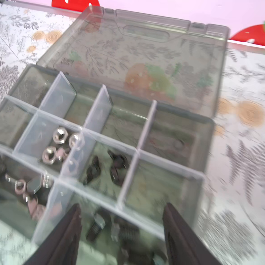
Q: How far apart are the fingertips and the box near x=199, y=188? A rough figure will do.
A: 0.11 m
